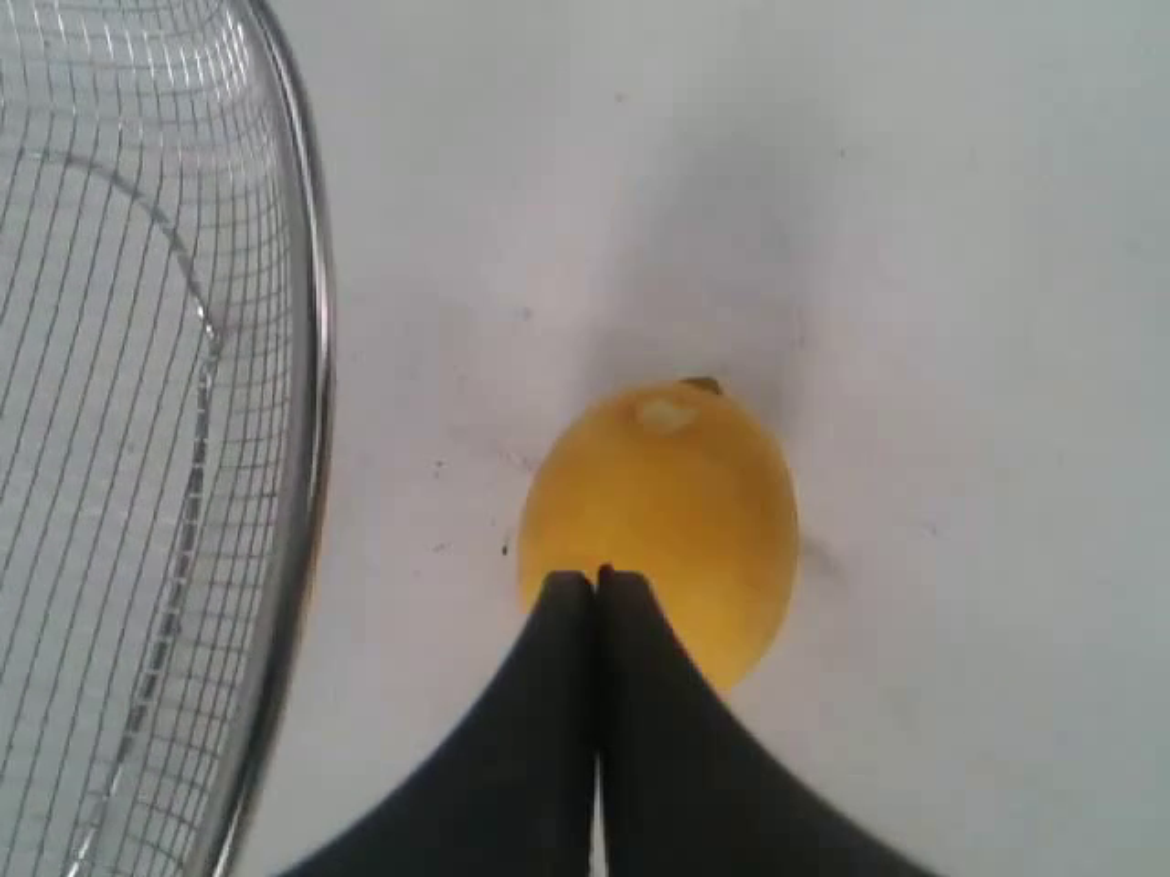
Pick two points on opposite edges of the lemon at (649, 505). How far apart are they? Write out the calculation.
Actual size ≈ 5.3 cm
Edge pixels: (543, 460), (797, 569)
Size in the image = sqrt((797 - 543)^2 + (569 - 460)^2) = 276 px
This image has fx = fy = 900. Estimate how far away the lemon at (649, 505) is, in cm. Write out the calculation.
Depth = focal length * actual size / size in the image = 900 * 5.3 / 276 = 17.3 cm
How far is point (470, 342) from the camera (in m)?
0.226
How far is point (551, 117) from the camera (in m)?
0.244
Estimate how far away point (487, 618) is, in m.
0.209
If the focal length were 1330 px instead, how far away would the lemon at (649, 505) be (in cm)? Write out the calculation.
Depth = focal length * actual size / size in the image = 1330 * 5.3 / 276 = 25.5 cm
